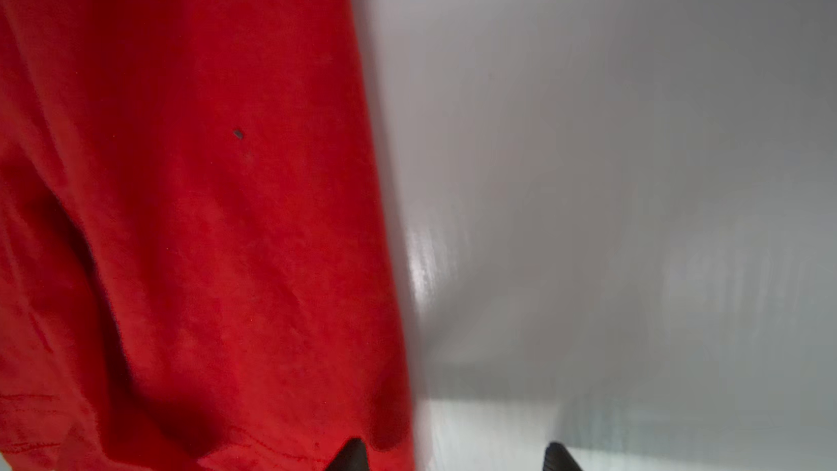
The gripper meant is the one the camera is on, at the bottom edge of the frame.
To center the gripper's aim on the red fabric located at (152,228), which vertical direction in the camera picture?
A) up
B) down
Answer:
A) up
